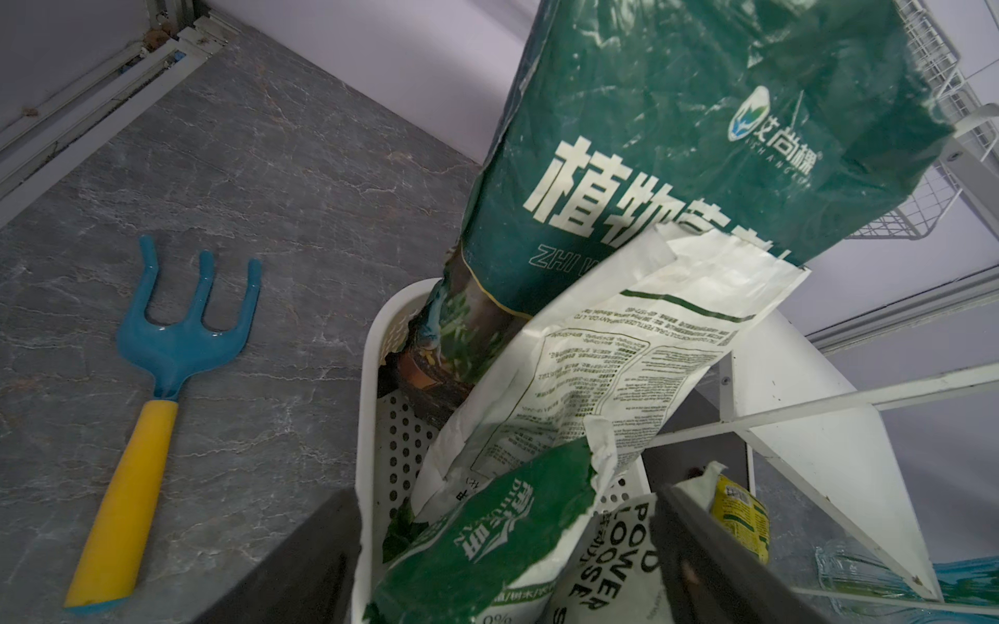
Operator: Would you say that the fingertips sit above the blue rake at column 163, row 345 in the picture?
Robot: No.
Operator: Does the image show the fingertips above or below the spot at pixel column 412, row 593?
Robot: In the image, the fingertips are above the spot at pixel column 412, row 593.
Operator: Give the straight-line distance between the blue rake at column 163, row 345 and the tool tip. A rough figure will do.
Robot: Looks like 28 cm.
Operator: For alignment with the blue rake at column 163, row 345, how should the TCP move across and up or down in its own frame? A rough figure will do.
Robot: The gripper should go 24 cm left and 5 cm down.
